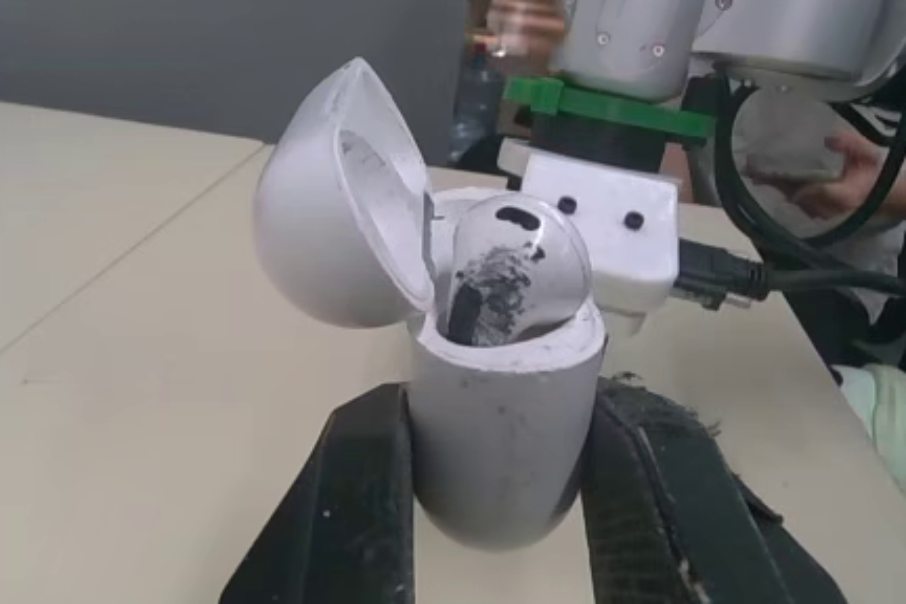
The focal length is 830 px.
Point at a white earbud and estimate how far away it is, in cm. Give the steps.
Location: (521, 254)
Edge pixels: (519, 196), (519, 340)
Size in the image = 340 - 196 = 144 px
Actual size ≈ 1.5 cm
Depth = focal length * actual size / size in the image = 830 * 1.5 / 144 = 8.6 cm
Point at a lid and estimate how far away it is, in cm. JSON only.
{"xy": [342, 206], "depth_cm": 7.4}
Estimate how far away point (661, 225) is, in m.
0.26
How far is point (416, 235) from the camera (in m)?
0.08
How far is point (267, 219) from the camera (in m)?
0.08
